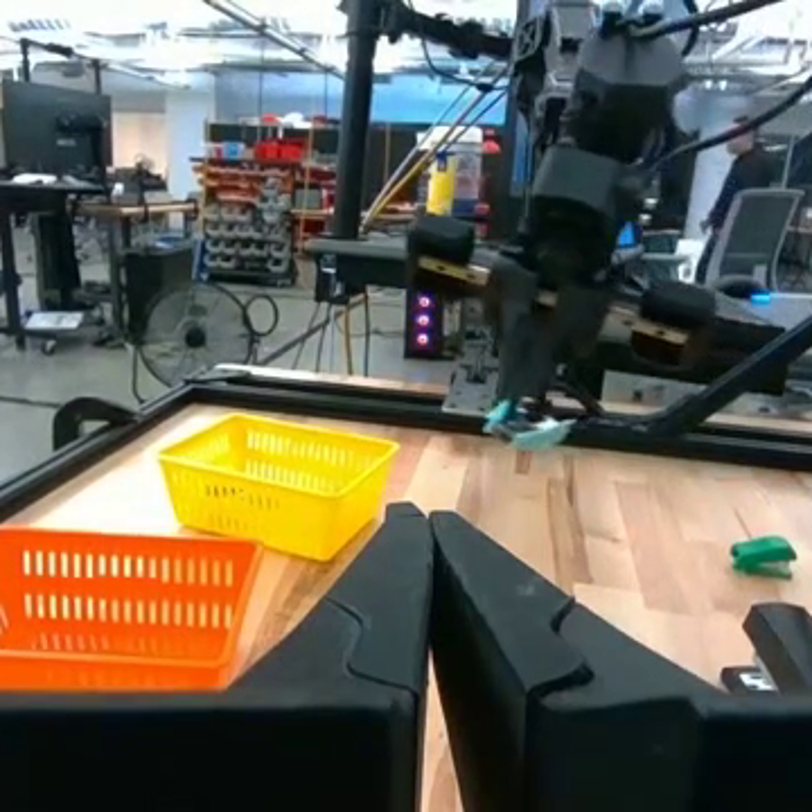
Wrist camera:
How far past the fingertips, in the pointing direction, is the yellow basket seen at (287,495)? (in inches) 14.4
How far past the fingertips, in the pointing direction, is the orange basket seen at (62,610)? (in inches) 10.1
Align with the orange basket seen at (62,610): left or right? left
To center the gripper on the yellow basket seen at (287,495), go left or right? left
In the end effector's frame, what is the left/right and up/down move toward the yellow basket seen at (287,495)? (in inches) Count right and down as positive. [-2.5, 6.8]
